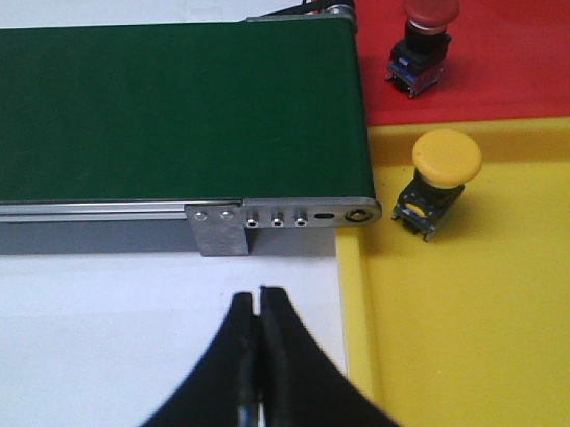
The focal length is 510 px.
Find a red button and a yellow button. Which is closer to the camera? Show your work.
Red button: pixel (430, 6), depth ≈ 36.0 cm
Yellow button: pixel (447, 155), depth ≈ 29.5 cm
Compare the depths: 29.5 < 36.0
Closer to the camera: yellow button
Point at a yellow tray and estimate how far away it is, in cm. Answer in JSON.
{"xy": [468, 325], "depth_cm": 31.9}
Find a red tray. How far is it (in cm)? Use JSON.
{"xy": [519, 62], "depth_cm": 43.2}
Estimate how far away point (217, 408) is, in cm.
7.0
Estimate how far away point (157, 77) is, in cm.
34.8
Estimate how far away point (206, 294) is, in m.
0.342
